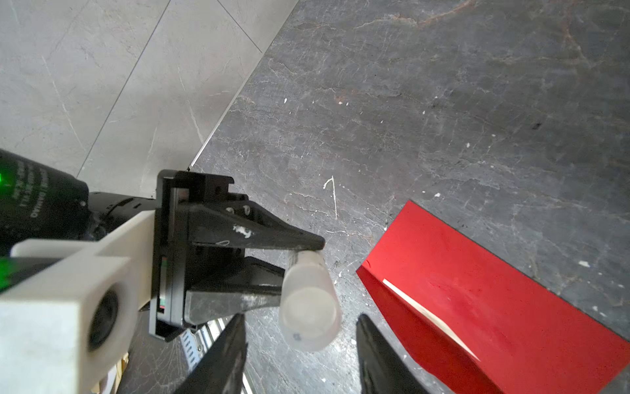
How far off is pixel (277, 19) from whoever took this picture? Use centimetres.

58.4 centimetres.

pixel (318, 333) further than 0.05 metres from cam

yes

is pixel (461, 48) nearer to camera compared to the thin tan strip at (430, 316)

no

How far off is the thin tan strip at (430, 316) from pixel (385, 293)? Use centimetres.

Best guess: 5.5 centimetres.

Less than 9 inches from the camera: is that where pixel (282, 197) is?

no

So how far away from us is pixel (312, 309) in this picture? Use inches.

3.5 inches.

